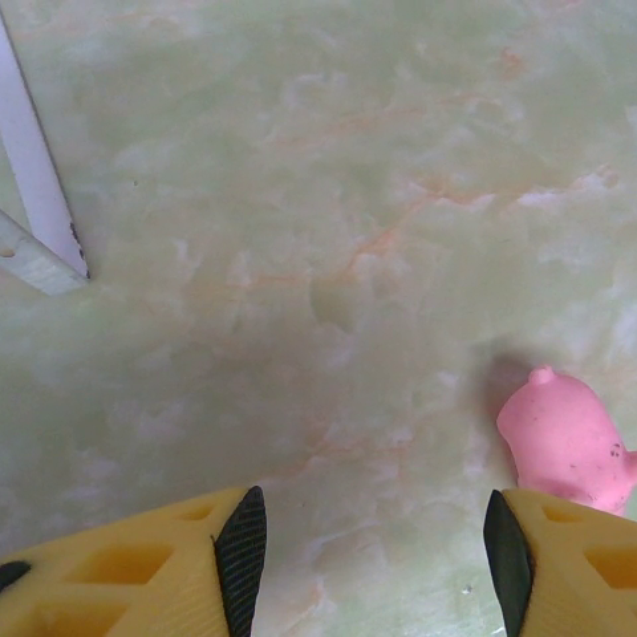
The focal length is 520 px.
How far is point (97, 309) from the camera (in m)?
0.16
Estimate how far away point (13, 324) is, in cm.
15.5
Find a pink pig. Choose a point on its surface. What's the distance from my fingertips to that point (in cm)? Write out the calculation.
Where the fingertips would meet: pixel (377, 481), depth ≈ 9.5 cm
Pink pig: pixel (571, 454), depth ≈ 14.0 cm
Forward = object depth - fingertip depth = 14.0 - 9.5 = 4.5 cm
Right of the fingertips ≈ 5.3 cm
Down from the fingertips ≈ 0.7 cm
Total distance = √(forward² + right² + down²) = √(4.5² + 5.3² + 0.7²) = 7.0 cm
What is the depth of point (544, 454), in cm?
14.2
